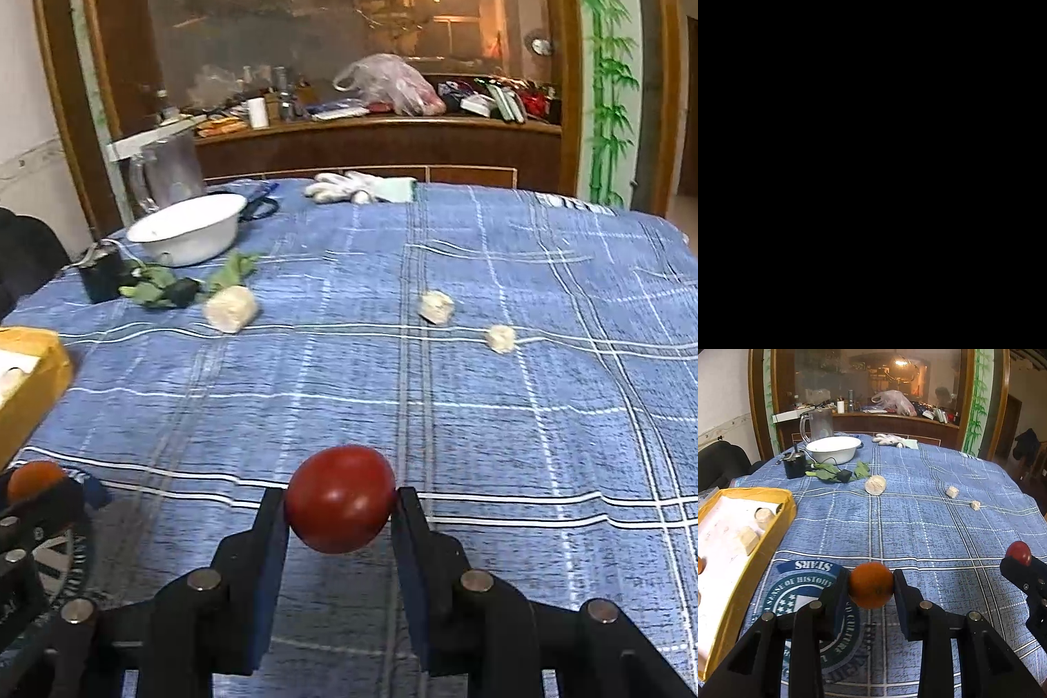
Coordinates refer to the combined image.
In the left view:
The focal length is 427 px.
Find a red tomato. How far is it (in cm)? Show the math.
Position in the image: (340, 499)
Edge pixels: (285, 499), (396, 499)
Size in pixels = 396 - 285 = 111 px
True size ≈ 3.0 cm
Depth = focal length * true size / size in pixels = 427 * 3.0 / 111 = 11.5 cm
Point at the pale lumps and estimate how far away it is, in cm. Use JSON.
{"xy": [232, 308], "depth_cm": 33.7}
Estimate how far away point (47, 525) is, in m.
0.130
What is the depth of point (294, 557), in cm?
20.0
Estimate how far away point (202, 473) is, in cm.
24.4
